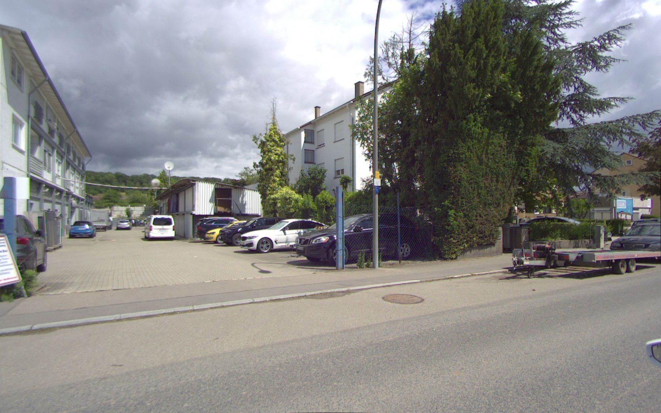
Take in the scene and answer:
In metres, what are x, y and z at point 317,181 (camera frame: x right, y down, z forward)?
(-1.17, -1.96, 24.88)

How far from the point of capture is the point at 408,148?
13.9 meters

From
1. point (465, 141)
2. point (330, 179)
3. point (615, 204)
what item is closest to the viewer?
point (465, 141)

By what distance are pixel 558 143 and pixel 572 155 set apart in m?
0.94

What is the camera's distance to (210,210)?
90.9 ft

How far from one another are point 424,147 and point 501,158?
3.03 metres

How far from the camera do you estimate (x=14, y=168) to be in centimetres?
1723

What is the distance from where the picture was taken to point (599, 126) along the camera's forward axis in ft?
43.4

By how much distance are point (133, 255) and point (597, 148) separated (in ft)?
63.9

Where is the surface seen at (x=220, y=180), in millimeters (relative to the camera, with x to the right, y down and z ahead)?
(-9156, -2228, 27553)

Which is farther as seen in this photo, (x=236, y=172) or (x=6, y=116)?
(x=236, y=172)

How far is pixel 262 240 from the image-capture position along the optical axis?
603 inches

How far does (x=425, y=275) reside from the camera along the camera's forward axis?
28.3 ft

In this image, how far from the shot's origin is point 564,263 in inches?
431

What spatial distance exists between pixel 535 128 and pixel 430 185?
5129mm

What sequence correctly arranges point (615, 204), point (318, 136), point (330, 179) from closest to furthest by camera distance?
point (330, 179)
point (318, 136)
point (615, 204)

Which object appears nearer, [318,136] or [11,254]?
[11,254]

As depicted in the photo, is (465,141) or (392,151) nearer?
(465,141)

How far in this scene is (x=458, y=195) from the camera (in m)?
11.9

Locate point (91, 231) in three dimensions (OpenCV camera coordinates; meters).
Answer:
(-20.77, 1.81, 29.12)

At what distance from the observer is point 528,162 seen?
43.9 ft

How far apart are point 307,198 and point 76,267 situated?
13.1 m

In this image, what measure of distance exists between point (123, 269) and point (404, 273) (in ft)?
26.1
